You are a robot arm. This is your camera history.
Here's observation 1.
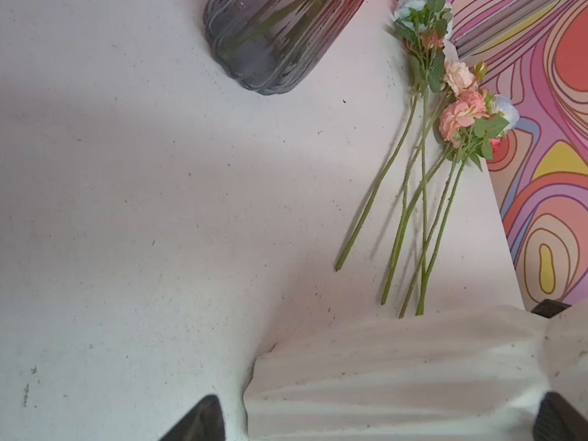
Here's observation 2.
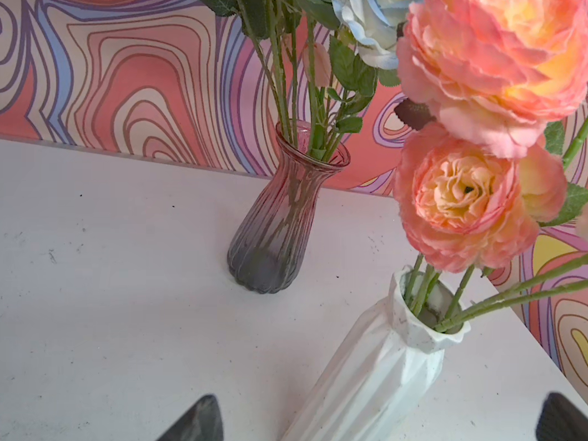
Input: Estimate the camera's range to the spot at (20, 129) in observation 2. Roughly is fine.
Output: Around 65cm
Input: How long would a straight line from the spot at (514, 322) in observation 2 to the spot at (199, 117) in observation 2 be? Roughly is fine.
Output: Around 73cm
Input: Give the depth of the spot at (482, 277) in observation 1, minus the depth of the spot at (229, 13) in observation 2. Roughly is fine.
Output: 21cm
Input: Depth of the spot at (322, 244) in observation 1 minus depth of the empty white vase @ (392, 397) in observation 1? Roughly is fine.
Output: Around 19cm
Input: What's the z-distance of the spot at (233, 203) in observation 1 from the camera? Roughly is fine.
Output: Around 34cm
